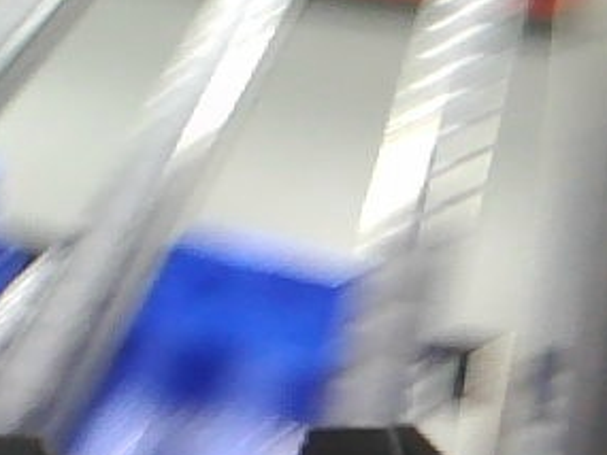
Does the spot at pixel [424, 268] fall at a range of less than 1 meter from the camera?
yes
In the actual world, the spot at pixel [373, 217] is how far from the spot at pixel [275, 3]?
0.240 meters
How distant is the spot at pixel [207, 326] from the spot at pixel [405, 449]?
1.032 meters
